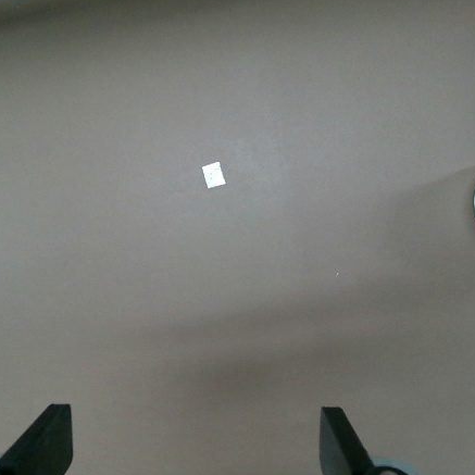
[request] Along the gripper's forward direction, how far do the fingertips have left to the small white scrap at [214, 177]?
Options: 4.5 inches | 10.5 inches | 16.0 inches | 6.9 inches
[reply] 16.0 inches
